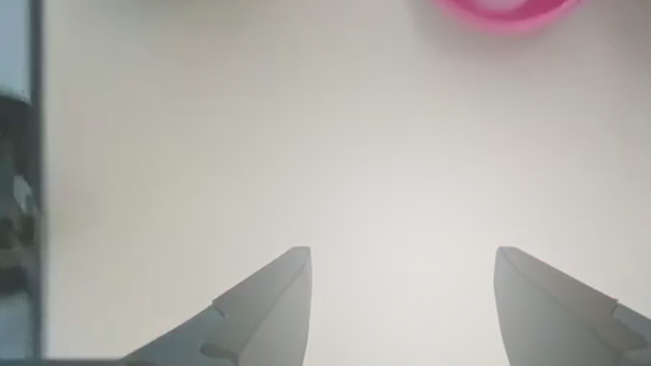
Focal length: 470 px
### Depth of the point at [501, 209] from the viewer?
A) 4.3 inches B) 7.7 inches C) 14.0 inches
C)

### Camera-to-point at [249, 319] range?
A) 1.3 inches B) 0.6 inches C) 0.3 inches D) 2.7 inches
D)

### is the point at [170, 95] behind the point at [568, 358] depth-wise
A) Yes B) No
A)

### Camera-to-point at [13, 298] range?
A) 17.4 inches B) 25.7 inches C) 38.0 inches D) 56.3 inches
A)

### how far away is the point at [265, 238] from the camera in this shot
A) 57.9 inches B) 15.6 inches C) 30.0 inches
B)

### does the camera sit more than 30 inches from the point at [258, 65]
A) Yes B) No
B)

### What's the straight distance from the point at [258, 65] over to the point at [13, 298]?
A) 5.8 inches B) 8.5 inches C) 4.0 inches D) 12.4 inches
D)

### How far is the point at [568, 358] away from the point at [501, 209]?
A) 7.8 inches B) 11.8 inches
B)

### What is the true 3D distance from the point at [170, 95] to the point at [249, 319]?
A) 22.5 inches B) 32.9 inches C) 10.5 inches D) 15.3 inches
D)

